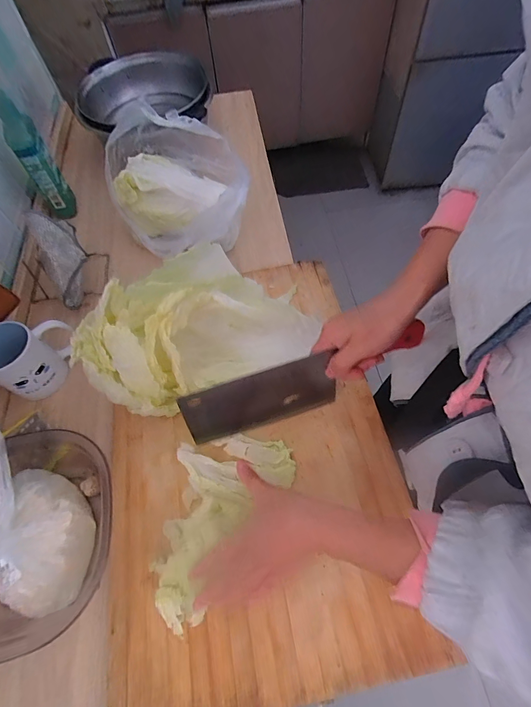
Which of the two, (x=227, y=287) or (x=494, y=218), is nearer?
(x=494, y=218)

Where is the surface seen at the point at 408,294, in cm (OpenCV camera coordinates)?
(13.1, -5.3, 31.2)

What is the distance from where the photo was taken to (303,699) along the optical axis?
0.318 meters

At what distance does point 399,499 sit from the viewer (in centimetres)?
40.7

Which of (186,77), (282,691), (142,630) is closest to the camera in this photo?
(282,691)

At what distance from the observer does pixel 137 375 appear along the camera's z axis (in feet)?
1.296

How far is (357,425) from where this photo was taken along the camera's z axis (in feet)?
1.512

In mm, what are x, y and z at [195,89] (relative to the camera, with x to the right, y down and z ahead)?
(-169, -642, 860)

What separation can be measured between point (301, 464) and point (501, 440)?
21.9 cm

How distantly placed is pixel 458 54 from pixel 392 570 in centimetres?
187.1

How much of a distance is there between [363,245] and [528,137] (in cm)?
172.7

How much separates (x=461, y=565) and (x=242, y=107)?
102.6 centimetres

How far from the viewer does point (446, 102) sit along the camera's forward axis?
4.921ft

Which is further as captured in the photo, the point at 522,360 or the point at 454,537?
the point at 454,537

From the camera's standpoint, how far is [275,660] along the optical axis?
33.3cm

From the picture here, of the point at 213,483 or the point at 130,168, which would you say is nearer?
the point at 213,483

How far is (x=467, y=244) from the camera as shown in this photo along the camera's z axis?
0.774ft

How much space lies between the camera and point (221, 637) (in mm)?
347

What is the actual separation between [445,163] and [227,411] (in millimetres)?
1896

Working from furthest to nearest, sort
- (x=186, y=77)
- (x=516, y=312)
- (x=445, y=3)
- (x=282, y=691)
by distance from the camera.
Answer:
(x=445, y=3), (x=186, y=77), (x=282, y=691), (x=516, y=312)

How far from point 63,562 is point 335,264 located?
173.3 centimetres

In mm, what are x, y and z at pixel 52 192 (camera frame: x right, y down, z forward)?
(-404, -305, 668)

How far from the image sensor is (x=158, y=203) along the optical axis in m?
0.594
